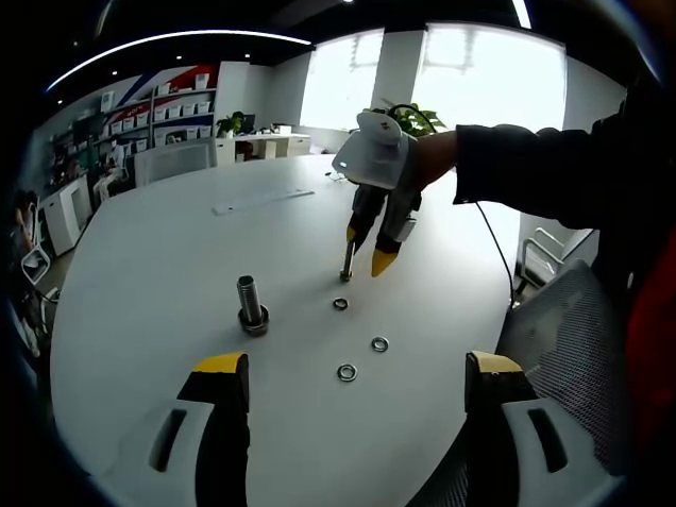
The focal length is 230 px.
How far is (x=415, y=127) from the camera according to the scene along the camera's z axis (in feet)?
2.476

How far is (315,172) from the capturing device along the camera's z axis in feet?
2.951

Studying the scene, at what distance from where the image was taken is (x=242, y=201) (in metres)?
0.551

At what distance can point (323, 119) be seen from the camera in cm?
345.2

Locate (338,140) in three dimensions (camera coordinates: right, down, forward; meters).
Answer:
(-0.009, -1.880, 3.413)

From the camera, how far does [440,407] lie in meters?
0.166

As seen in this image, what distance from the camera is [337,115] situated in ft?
10.693

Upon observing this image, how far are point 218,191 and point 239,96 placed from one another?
4.606 metres

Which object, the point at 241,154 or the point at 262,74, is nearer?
the point at 241,154

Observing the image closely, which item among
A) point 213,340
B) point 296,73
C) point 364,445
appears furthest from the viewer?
point 296,73

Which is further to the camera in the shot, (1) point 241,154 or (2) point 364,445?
(1) point 241,154

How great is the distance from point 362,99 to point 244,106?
2642mm

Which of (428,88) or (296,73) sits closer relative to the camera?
(428,88)

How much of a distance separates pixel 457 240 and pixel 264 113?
528.3cm

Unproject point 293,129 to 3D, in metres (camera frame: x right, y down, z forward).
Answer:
(-0.899, -2.466, 3.910)

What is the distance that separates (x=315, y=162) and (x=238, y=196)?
2.118ft

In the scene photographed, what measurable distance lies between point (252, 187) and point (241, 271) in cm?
44.2

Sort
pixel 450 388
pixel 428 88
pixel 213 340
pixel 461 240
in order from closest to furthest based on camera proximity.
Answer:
1. pixel 450 388
2. pixel 213 340
3. pixel 461 240
4. pixel 428 88

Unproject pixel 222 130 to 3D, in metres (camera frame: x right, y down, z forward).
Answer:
(-1.521, -1.607, 2.327)

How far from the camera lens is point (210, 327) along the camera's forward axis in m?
0.218

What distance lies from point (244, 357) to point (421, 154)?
0.249 meters

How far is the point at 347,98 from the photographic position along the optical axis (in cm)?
303.1

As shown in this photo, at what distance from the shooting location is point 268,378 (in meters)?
0.182
